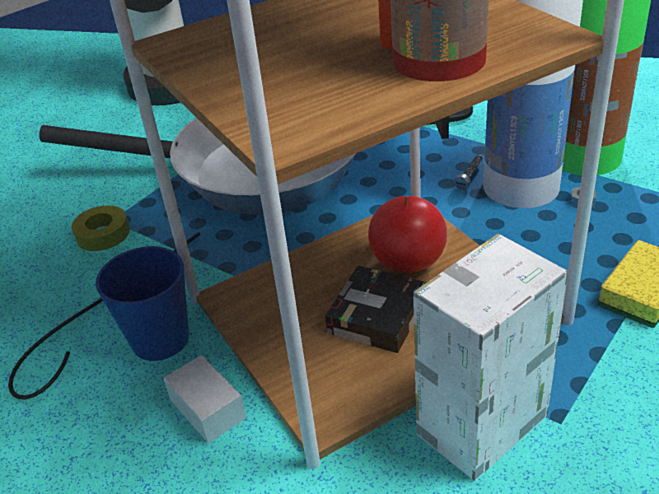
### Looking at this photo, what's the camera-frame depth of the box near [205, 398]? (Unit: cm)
66.3 cm

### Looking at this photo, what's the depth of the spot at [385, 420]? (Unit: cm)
66.5 cm

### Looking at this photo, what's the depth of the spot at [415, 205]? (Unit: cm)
76.7 cm

